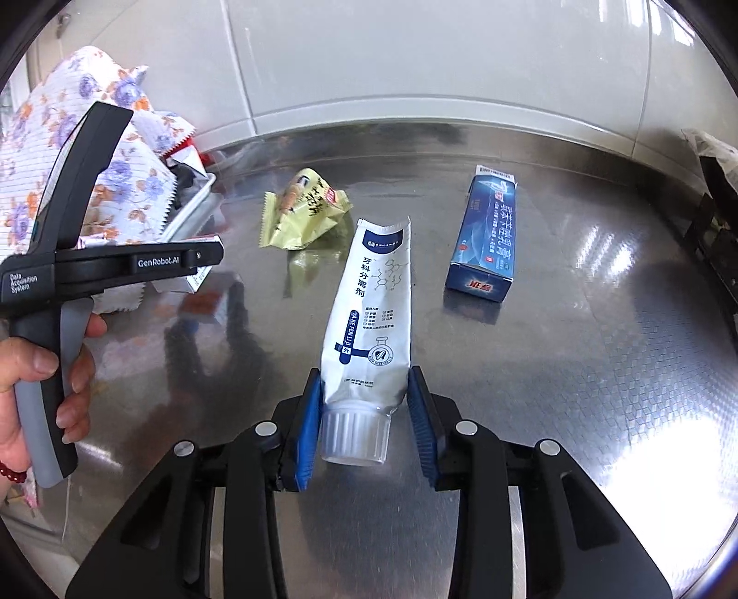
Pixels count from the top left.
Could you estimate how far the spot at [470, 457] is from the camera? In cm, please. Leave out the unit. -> 6.3
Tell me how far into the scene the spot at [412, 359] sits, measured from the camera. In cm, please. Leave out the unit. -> 15.5
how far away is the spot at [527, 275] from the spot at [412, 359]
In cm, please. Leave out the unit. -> 11.1
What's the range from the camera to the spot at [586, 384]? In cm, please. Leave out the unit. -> 12.8
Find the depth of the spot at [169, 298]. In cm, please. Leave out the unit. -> 20.7
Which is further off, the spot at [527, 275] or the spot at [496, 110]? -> spot at [496, 110]
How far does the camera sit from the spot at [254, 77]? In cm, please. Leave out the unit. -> 25.6
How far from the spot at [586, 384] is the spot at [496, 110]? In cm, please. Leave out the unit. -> 32.9
